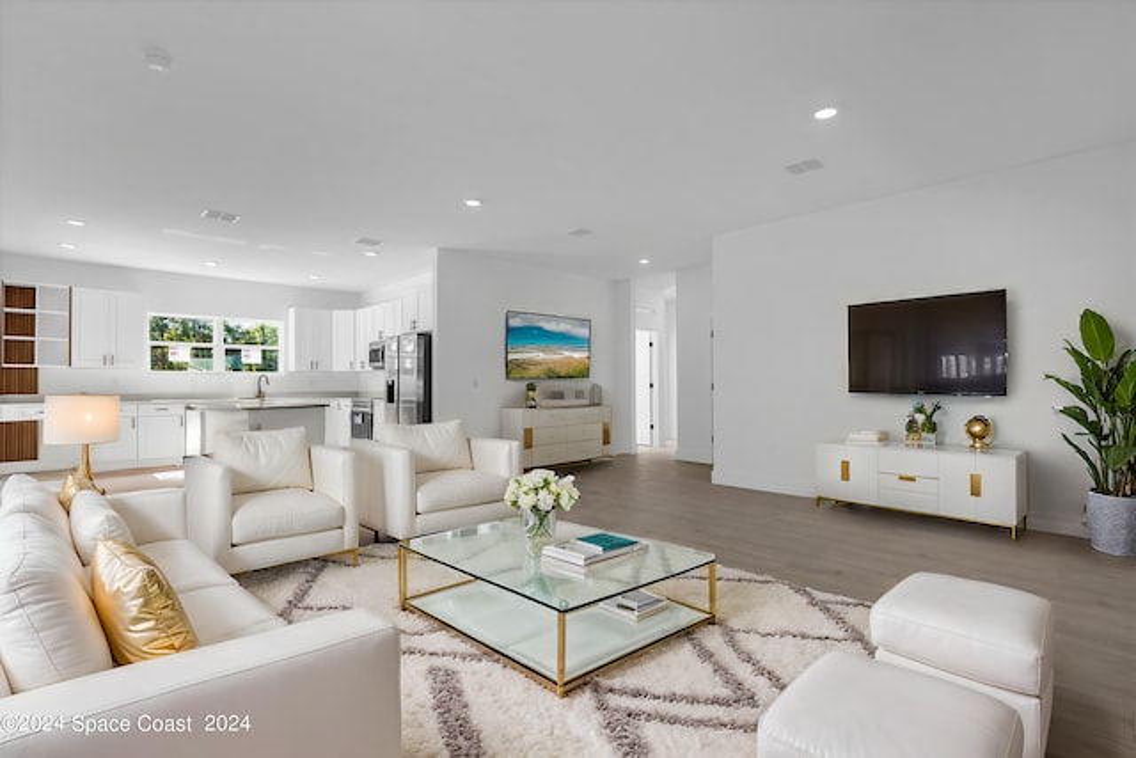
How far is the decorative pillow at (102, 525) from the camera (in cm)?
187.6
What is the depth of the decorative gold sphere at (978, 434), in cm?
437.5
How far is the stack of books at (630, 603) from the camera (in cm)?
259.6
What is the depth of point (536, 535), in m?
2.758
